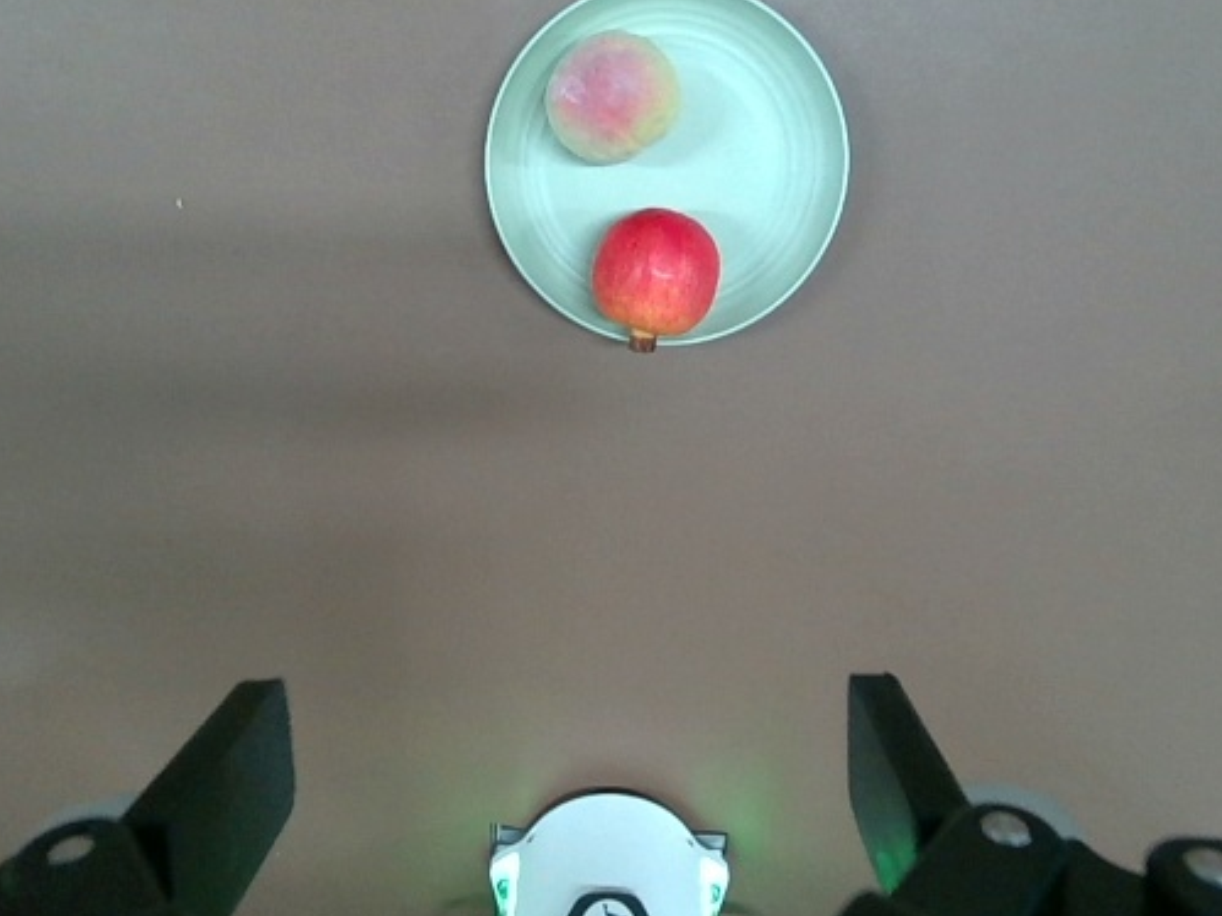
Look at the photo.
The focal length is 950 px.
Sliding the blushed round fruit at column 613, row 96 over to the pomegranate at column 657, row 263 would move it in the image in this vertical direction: down.
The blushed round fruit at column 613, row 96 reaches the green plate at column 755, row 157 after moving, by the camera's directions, 0.088 m to the right, 0.021 m down and 0.068 m forward.
